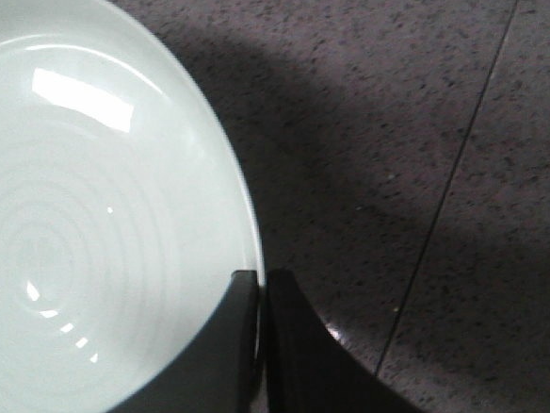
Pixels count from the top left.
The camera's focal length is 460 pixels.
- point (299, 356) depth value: 3.1 in
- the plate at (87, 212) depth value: 5.8 in
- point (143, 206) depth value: 5.6 in
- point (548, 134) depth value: 8.0 in
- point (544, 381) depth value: 7.9 in
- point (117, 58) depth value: 5.6 in
